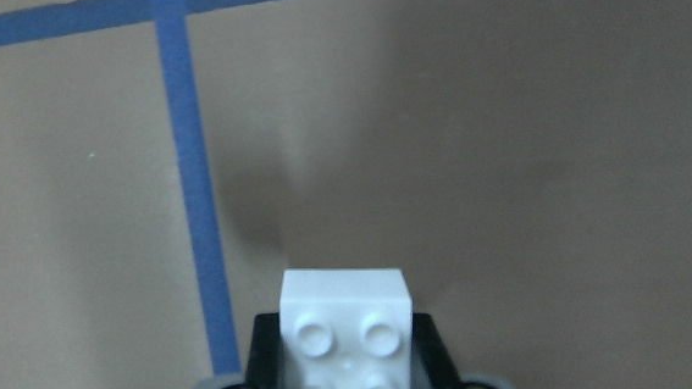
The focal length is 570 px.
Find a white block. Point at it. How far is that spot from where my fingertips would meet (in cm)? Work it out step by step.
Where the fingertips would meet: pixel (348, 341), depth ≈ 16.0 cm
White block: pixel (346, 320), depth ≈ 13.6 cm
Ahead = object depth - fingertip depth = 13.6 - 16.0 = -2.4 cm
Right of the fingertips ≈ -0.3 cm
Down from the fingertips ≈ -1.4 cm
Total distance = √(ahead² + right² + down²) = √((-2.4)² + (-0.3)² + (-1.4)²) = 2.8 cm
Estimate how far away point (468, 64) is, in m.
0.173
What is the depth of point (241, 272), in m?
0.190
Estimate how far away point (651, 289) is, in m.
0.179
